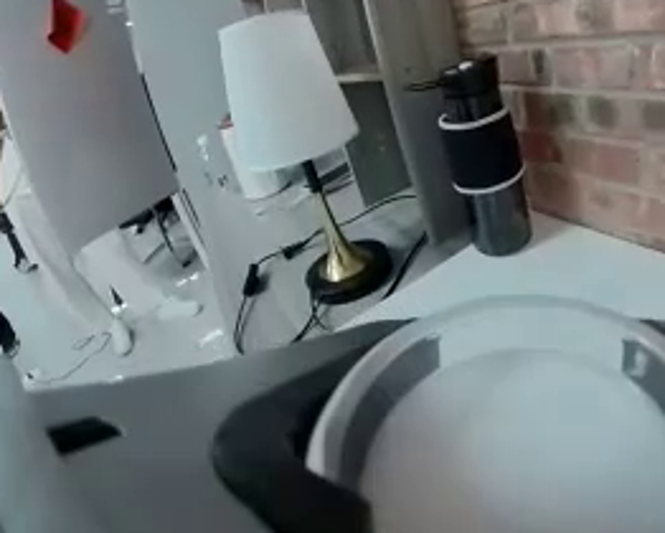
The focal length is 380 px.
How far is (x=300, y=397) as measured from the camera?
9.2 centimetres

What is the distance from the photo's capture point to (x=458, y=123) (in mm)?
399

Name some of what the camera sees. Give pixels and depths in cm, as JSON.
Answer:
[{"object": "cup", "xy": [526, 496], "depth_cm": 9.0}]

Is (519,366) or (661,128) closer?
(519,366)

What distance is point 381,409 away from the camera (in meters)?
0.110

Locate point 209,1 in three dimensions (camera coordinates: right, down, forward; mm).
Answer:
(-576, -965, 1399)

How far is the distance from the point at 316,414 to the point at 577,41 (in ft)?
1.371

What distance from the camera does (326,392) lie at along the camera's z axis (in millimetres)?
99

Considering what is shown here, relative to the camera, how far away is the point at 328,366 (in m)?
0.101

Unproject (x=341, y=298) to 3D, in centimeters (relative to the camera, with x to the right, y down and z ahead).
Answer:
(1.2, 4.4, 57.6)

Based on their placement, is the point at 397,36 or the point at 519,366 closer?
the point at 519,366

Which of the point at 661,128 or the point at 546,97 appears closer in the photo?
the point at 661,128

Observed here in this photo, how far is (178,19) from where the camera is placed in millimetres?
1403

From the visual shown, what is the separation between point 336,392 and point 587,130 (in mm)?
418

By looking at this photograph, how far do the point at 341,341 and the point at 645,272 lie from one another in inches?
15.56

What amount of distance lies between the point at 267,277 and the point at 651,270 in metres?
0.591

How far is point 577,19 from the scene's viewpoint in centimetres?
28.2

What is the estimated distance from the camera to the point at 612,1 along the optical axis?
0.233 meters
